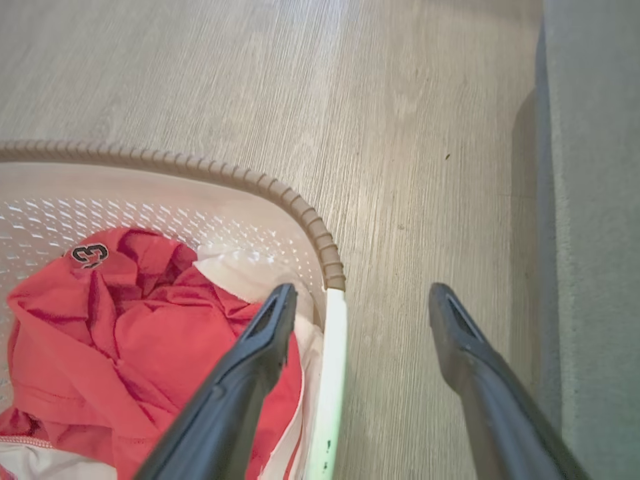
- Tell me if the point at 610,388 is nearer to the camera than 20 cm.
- Yes
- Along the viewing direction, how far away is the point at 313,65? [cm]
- 43.7 cm
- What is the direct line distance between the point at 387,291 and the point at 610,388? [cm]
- 19.4 cm
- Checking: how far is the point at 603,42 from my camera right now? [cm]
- 15.4 cm
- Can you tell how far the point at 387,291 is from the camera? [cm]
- 31.1 cm
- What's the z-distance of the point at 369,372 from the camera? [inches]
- 11.3 in
